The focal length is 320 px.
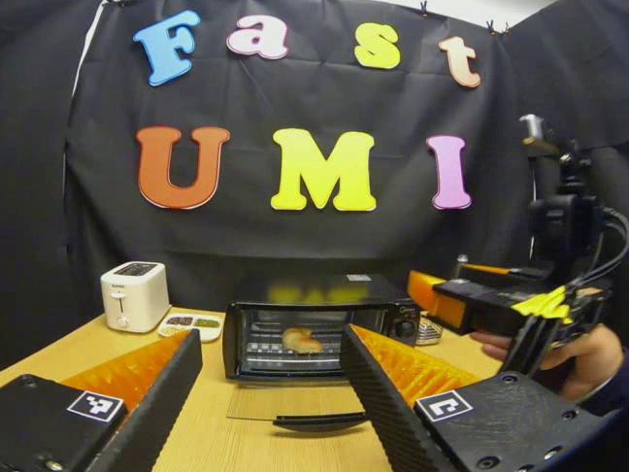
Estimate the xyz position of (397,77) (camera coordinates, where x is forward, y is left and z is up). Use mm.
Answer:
(986, -331, 653)

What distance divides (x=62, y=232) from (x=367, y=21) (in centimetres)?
148.7

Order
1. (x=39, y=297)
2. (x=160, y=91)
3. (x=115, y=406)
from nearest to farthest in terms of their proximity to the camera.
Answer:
(x=115, y=406)
(x=39, y=297)
(x=160, y=91)

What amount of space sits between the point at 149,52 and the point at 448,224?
1.320 meters

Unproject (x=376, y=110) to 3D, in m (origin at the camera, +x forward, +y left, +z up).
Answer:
(0.984, -0.227, 0.487)

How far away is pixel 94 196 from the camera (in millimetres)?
837

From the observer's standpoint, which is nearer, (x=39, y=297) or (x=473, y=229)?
(x=39, y=297)

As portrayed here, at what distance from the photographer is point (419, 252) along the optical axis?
103.2 cm

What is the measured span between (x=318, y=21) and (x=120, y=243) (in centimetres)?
118.5

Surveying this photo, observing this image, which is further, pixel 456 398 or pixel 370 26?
pixel 370 26

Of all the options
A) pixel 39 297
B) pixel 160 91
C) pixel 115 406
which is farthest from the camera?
pixel 160 91

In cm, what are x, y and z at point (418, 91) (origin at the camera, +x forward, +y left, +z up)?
(99.1, -40.7, 58.7)

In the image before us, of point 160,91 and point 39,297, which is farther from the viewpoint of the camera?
point 160,91

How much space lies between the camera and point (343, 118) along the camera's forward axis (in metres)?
0.969

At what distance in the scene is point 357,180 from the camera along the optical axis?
98.6cm

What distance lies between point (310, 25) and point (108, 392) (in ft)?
4.229

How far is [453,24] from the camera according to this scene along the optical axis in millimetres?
1013

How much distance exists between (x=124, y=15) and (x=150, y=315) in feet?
4.354

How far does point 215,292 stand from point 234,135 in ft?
1.899

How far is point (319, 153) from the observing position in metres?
0.965

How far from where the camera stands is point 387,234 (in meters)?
1.005

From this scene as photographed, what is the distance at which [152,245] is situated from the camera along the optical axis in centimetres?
89.9

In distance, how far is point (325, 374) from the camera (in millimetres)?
528
